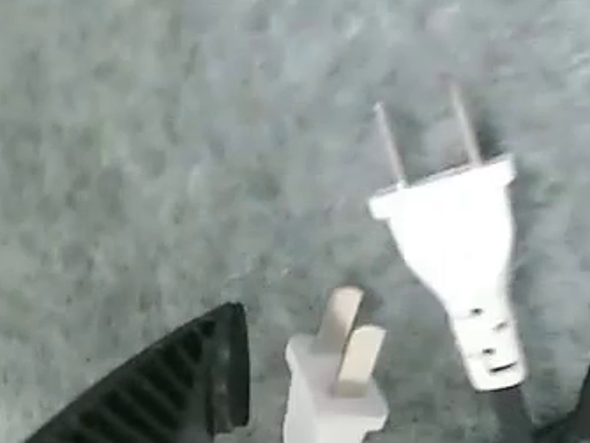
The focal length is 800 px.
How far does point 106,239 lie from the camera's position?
0.17 metres

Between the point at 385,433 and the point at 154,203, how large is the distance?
0.239 feet

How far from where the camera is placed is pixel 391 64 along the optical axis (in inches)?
5.64

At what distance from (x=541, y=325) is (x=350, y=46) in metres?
0.07

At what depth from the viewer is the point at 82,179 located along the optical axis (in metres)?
0.17

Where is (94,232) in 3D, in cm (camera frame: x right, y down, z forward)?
(-4.3, 0.2, 17.1)

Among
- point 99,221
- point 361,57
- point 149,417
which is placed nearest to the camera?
point 149,417

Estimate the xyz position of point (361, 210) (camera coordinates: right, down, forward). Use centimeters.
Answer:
(1.3, -0.2, 15.7)

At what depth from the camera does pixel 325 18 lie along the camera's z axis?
0.14 m

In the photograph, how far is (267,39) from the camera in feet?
0.48

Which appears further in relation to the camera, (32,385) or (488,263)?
(32,385)

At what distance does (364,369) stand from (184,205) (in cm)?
5.1

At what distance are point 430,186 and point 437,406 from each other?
0.06 m

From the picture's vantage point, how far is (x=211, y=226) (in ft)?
0.54

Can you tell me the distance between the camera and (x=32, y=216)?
17.2 centimetres

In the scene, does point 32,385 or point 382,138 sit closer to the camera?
point 382,138

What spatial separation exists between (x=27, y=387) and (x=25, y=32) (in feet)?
0.29

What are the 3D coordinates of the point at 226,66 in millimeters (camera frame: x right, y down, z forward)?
(-13, -29, 149)

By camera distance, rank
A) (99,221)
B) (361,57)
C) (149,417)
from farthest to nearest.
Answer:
(99,221)
(361,57)
(149,417)

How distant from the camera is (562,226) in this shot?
15.1 centimetres

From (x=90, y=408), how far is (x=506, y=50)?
90 mm

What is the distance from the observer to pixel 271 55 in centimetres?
14.6

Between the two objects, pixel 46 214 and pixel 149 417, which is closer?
pixel 149 417
